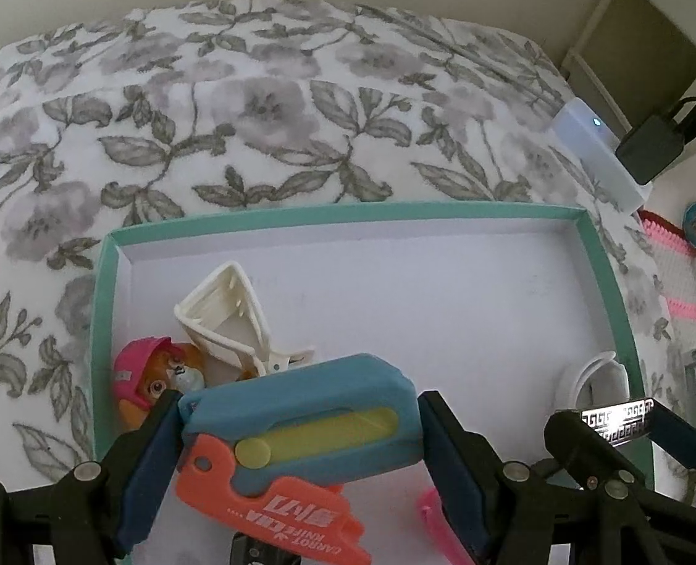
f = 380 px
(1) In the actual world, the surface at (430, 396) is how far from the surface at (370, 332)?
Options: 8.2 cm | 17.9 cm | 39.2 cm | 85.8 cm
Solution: 8.2 cm
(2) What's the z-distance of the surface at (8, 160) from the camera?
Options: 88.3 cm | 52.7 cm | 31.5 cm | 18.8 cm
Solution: 18.8 cm
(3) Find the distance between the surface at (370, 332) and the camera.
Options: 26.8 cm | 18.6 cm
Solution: 18.6 cm
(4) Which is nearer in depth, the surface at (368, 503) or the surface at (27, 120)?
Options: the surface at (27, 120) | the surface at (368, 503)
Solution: the surface at (368, 503)
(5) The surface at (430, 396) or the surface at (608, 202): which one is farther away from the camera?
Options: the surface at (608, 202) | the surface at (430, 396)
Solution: the surface at (608, 202)
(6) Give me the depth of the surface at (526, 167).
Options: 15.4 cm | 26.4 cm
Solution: 26.4 cm
